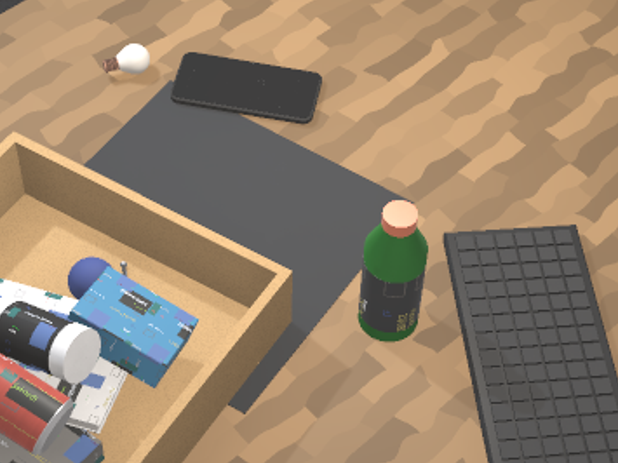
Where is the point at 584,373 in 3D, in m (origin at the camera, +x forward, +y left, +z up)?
(1.313, -0.244, -0.126)

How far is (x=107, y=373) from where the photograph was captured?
1275 mm

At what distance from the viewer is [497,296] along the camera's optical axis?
136.6 cm

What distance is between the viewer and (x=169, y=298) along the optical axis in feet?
4.494

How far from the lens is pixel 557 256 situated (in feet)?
4.595

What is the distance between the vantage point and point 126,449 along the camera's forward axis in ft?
4.159

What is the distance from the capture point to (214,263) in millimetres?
1345

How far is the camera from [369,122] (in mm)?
1522

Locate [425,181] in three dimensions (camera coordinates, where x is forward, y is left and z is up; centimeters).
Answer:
(147.4, -11.5, 4.9)

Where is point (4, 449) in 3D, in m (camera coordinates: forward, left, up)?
(1.231, 0.248, -0.178)

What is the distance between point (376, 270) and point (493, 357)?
13.9 centimetres

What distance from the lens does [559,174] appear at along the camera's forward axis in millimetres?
1485

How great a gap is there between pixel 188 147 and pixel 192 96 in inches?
2.43

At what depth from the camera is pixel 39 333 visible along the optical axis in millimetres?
1222
